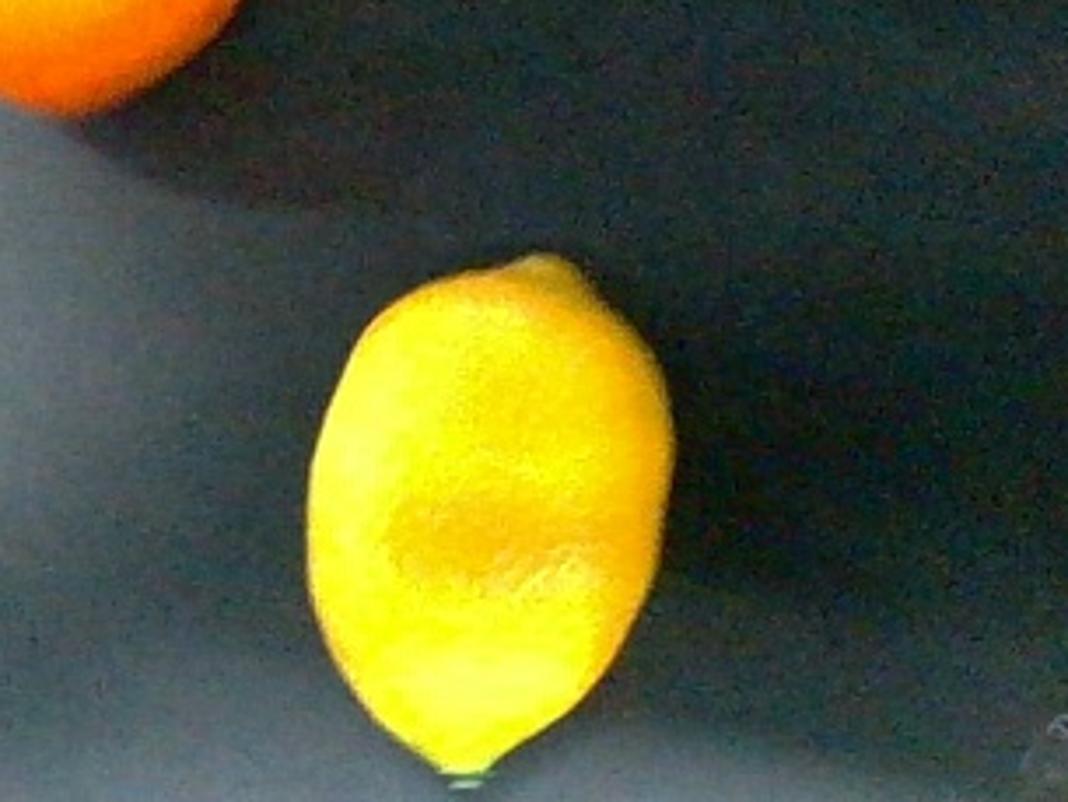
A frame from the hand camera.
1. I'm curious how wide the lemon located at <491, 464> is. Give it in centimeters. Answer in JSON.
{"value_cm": 6.4}
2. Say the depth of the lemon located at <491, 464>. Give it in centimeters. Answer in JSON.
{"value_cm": 23.4}
